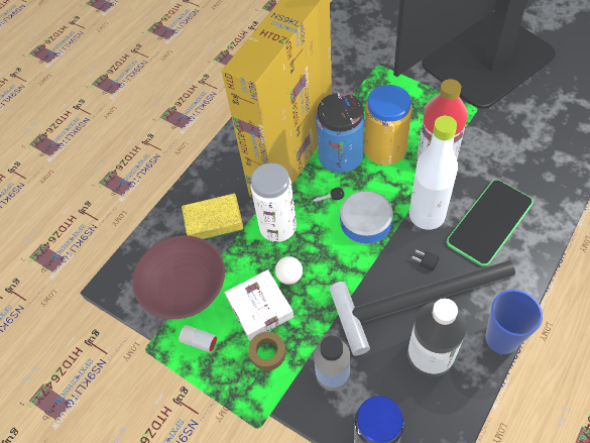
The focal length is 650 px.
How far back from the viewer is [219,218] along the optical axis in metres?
1.054

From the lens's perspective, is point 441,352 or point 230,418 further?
point 230,418

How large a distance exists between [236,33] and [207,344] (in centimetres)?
192.5

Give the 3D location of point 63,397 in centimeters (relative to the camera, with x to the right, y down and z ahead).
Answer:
(-66.8, 50.5, 188.9)

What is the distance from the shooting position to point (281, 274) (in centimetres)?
99.0

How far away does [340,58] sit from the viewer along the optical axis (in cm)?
126.8

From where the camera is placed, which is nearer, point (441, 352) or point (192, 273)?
point (441, 352)

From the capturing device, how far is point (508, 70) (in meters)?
1.210

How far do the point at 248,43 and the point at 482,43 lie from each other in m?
0.578

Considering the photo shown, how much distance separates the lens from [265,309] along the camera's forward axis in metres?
0.972

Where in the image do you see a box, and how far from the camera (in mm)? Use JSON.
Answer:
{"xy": [281, 82], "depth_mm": 907}

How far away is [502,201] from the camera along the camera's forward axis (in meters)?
1.064

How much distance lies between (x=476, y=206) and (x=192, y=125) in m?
1.525

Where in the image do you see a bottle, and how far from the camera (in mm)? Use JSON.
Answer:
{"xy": [436, 337], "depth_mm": 826}

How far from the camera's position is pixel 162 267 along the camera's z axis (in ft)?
3.404

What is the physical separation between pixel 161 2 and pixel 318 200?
1981 millimetres

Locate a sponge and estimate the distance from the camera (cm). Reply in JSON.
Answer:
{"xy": [213, 217], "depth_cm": 105.6}

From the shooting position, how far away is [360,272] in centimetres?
102.1

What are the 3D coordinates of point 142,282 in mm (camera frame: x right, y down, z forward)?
(-236, 94, 1011)
